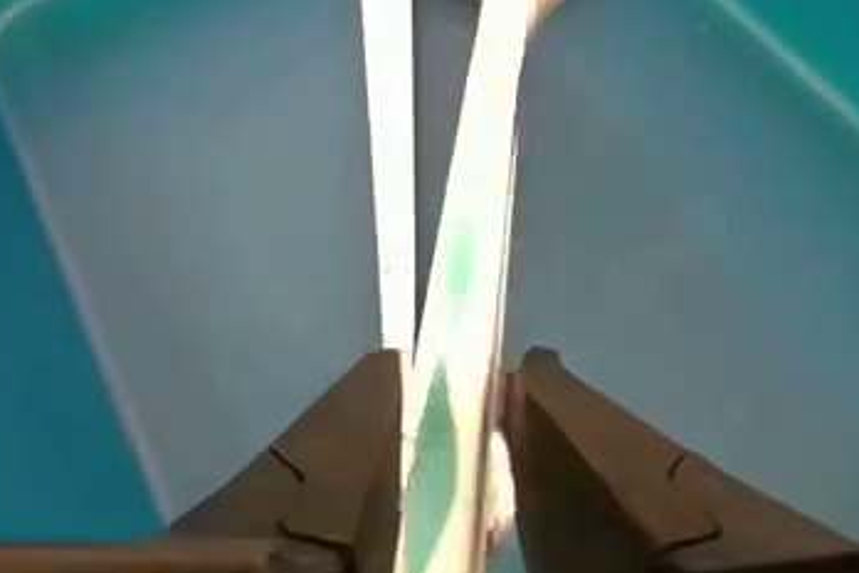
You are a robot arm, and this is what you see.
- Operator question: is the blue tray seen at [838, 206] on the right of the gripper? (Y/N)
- Y.
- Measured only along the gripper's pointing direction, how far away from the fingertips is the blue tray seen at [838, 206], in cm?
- 5 centimetres.
